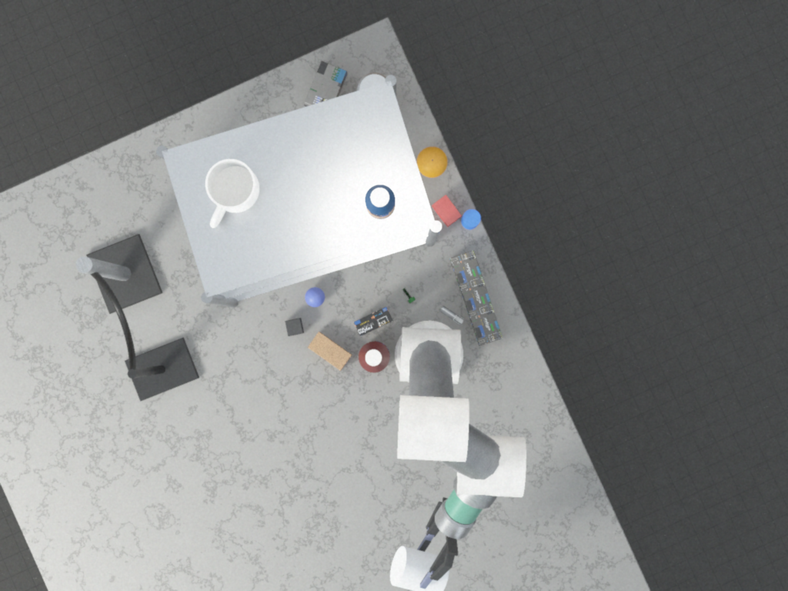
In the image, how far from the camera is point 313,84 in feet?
9.659

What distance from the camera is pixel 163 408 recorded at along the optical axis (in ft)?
9.727

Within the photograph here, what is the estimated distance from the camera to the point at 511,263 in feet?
12.116

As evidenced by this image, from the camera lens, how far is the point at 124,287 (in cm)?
295.6

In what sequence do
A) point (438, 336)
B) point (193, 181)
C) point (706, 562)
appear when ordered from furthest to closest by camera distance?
1. point (706, 562)
2. point (438, 336)
3. point (193, 181)

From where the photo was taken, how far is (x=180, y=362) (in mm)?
2952

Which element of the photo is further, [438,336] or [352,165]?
[438,336]

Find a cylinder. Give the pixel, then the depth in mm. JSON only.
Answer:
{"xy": [470, 219], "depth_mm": 2906}

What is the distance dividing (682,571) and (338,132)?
168.5 centimetres

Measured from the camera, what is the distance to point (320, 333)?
2.943 m

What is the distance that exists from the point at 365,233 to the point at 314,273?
1.417ft

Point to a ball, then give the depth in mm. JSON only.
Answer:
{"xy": [315, 297], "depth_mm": 2931}

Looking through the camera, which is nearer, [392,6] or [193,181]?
[193,181]

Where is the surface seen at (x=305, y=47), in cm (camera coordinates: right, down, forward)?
(-22.2, -62.1, 370.7)

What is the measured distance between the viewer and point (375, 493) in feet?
9.713

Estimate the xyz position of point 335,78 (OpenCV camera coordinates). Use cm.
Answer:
(-11.6, -43.2, 294.4)

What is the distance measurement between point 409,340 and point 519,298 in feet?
3.016

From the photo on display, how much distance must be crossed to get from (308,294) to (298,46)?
0.992m

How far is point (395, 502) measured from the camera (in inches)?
116.53
